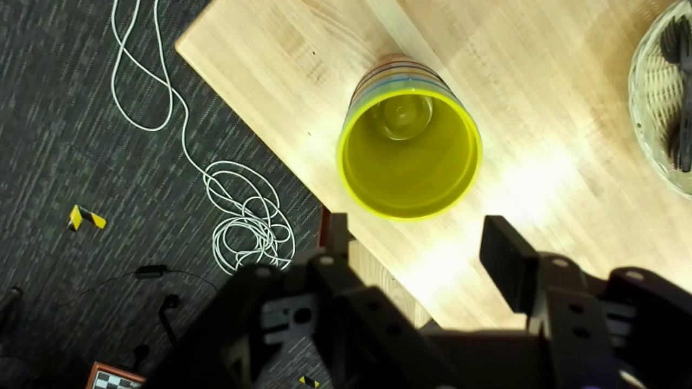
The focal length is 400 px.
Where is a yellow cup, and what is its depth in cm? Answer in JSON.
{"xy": [409, 153], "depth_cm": 34.8}
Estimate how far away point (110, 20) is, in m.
1.429
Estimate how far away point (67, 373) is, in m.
2.292
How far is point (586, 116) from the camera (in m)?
0.473
